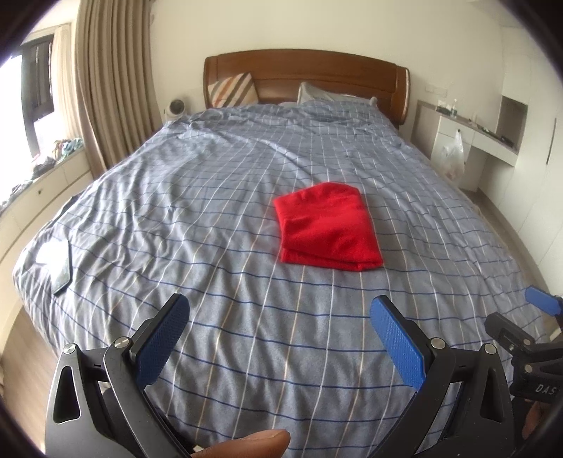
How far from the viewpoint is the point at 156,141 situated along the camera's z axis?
96.7 centimetres

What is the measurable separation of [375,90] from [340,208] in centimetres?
159.9

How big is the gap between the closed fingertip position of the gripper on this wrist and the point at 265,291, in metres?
0.20

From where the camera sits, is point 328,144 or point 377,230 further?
point 328,144

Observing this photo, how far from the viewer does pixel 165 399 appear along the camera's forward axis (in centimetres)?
19.7

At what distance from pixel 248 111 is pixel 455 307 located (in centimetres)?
141.3

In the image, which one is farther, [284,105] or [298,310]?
[284,105]

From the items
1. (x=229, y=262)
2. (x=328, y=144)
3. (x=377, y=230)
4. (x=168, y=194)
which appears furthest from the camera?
(x=328, y=144)

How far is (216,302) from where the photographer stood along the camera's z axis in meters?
0.30

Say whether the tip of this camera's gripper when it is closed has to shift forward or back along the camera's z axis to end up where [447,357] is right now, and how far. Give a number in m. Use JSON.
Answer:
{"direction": "back", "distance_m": 0.079}

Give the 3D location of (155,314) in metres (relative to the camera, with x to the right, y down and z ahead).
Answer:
(-0.187, 0.121, 0.274)

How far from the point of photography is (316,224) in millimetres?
390

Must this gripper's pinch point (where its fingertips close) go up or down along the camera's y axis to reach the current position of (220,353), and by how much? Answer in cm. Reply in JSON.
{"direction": "down", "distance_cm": 12.1}

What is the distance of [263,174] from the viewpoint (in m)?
0.62

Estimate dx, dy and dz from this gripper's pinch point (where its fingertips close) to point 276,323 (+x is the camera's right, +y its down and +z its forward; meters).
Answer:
(-0.004, 0.088, 0.149)

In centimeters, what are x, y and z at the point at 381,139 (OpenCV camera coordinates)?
(55.2, -50.5, 99.7)

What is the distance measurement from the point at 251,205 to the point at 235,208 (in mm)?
38

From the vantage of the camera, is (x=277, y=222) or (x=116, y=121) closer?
(x=277, y=222)

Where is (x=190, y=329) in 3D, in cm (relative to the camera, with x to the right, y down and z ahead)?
(-12.4, 13.5, 26.7)

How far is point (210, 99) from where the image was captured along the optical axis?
5.071 ft

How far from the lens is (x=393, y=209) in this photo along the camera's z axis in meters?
0.49

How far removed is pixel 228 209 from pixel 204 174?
0.718ft

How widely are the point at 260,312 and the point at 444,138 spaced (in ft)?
5.97

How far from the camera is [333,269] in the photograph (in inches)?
13.95

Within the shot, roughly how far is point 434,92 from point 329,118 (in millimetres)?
1290

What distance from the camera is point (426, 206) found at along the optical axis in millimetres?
503

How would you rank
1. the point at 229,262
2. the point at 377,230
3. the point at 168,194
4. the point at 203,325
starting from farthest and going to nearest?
the point at 168,194
the point at 377,230
the point at 229,262
the point at 203,325
